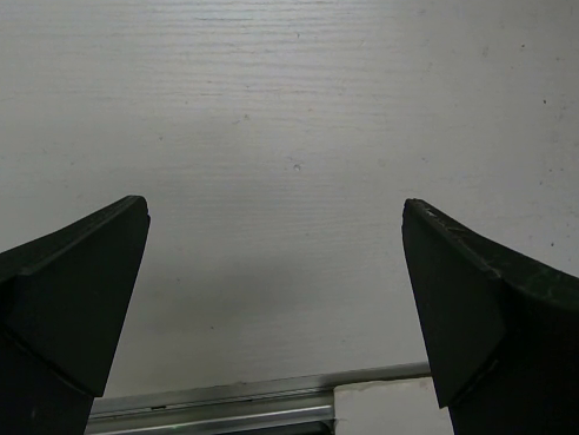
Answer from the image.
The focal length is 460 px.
**Question:** In 3D, how far are the fingertips from the point at (217, 415)? Tell me briefly.
**Answer:** Something like 0.197 meters.

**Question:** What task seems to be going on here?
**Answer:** No clear task can be seen; the open gripper is just facing a bare pale surface.

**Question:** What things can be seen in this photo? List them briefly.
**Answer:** two black gripper fingers, a pale surface, a metal edge, a whitish piece

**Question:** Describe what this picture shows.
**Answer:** Two black gripper fingers are held open over a pale, faintly grained surface, with a metallic edge and a whitish piece at the bottom.

